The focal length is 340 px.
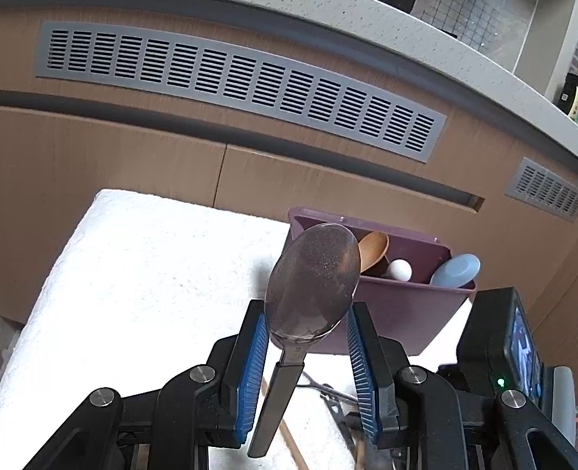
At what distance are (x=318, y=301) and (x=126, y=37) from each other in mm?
394

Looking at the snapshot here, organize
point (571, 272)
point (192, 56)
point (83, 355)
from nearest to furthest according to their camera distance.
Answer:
1. point (83, 355)
2. point (192, 56)
3. point (571, 272)

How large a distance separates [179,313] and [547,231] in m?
0.727

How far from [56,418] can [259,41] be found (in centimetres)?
42.6

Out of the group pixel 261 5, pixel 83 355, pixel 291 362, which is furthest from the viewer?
pixel 261 5

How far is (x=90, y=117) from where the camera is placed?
0.384 m

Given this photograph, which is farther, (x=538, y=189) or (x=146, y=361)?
(x=538, y=189)

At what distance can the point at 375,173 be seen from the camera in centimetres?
48.1

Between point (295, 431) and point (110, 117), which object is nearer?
point (295, 431)

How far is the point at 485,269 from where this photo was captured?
61.4cm

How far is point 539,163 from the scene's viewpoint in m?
0.484

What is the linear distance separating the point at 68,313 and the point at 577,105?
1236 millimetres

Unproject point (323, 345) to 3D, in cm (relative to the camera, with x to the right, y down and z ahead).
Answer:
(3.1, 10.3, 30.3)

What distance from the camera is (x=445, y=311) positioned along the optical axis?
0.979 ft

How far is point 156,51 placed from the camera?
1.130ft

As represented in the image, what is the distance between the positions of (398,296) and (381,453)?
137 mm

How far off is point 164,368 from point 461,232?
0.522 meters

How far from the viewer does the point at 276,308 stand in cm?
13.2

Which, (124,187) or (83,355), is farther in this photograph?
(124,187)

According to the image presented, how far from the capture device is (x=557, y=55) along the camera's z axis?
2.281 ft

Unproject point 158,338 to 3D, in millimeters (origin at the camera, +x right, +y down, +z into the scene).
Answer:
(-114, 90, 268)

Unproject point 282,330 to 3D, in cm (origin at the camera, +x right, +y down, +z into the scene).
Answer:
(-0.3, 3.7, 12.9)

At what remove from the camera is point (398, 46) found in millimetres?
348
